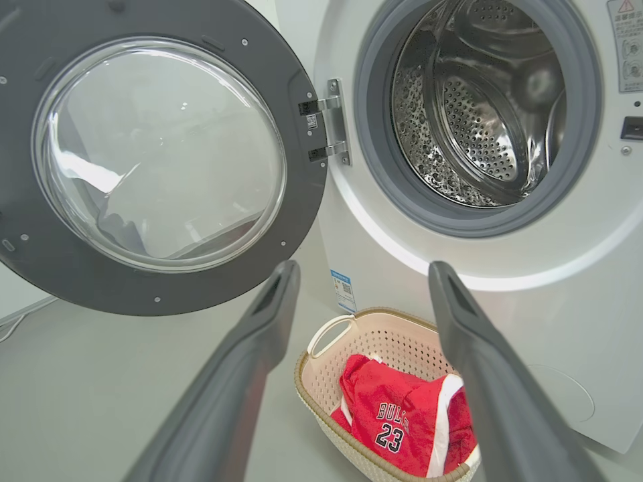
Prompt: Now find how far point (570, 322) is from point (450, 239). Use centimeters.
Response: 18.2 centimeters

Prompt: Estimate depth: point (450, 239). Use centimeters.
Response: Roughly 45.8 centimeters from the viewpoint.

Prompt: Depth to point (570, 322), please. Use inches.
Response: Roughly 14.1 inches from the viewpoint.

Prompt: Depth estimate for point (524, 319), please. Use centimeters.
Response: 40.3 centimeters from the camera.

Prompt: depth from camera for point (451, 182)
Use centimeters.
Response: Somewhere near 45.9 centimeters.

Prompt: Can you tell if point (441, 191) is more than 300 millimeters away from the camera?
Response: yes

